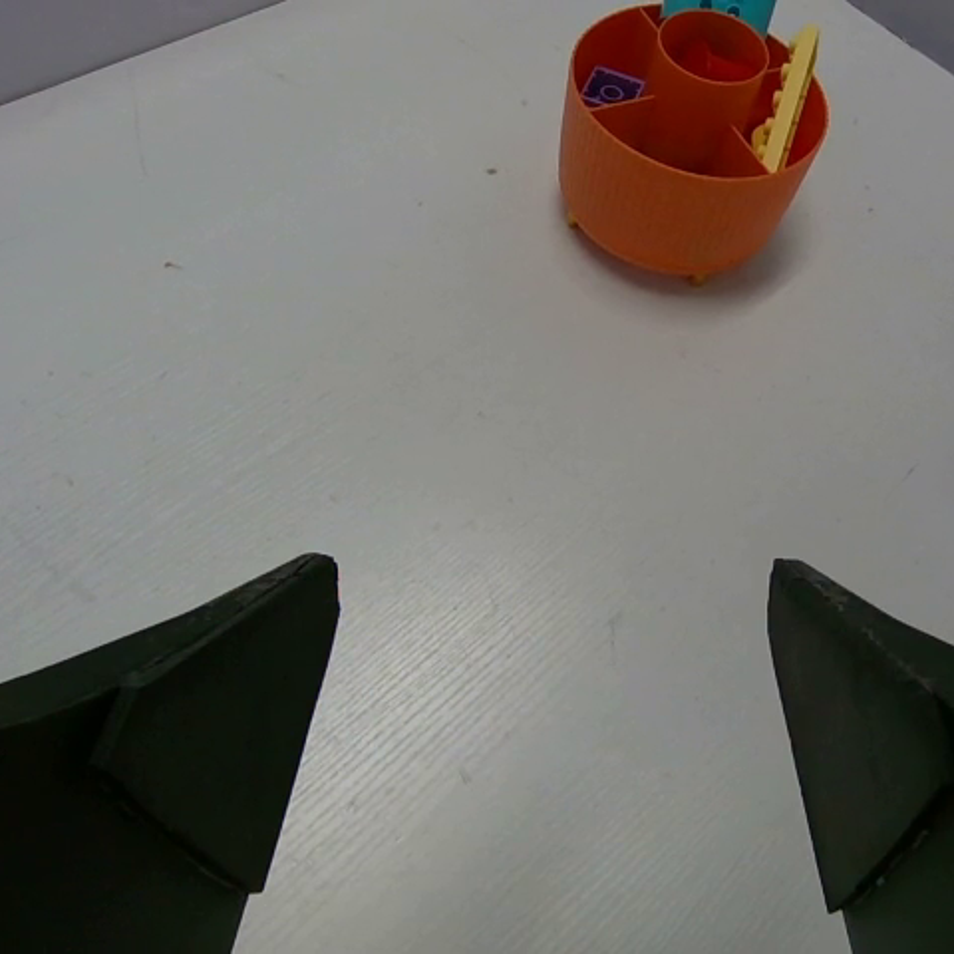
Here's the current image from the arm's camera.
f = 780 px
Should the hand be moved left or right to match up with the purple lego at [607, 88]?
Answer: right
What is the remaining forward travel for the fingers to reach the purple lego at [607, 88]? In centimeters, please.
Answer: 38.9 cm
